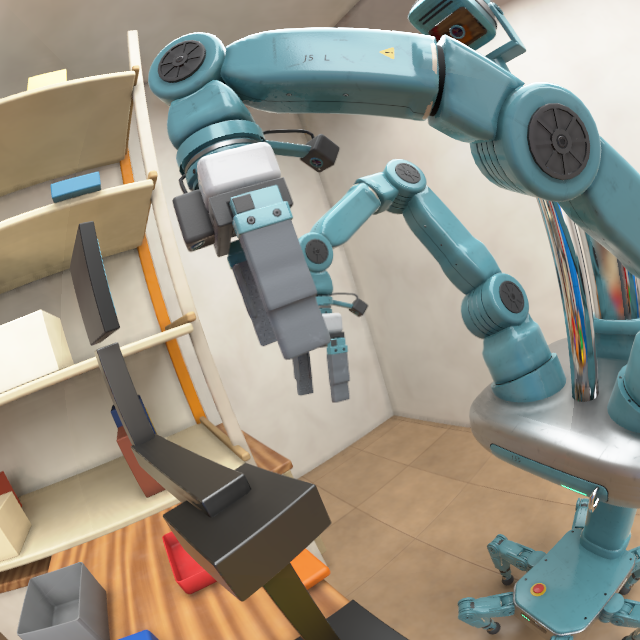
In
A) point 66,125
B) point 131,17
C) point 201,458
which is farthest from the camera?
point 131,17

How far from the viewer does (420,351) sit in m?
2.19

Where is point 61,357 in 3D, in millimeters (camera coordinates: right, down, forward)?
(-784, 114, 781)

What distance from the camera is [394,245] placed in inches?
81.87

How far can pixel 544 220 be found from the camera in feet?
1.34

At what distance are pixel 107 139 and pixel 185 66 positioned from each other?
1446mm

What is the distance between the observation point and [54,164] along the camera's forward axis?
1.08m

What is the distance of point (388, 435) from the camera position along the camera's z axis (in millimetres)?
2326

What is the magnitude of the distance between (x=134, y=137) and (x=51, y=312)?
1.24 m

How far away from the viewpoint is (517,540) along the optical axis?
97.8 cm

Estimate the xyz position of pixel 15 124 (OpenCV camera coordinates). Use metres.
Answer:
(-1.135, -0.729, 0.691)

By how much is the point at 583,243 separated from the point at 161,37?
2313mm

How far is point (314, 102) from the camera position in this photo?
0.21m

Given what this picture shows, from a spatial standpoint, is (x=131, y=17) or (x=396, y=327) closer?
(x=131, y=17)

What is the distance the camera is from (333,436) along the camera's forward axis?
7.532 ft

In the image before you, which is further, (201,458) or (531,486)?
(531,486)

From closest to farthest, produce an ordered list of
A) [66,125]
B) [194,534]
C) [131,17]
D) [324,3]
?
[194,534]
[66,125]
[131,17]
[324,3]

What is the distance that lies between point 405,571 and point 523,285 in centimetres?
145.6

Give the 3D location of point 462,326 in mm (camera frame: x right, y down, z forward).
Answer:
(853, 39, 1850)

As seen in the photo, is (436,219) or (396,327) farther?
(396,327)

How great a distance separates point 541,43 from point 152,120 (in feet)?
7.51

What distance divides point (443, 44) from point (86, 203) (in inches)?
39.67

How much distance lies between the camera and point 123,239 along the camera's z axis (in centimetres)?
123.2
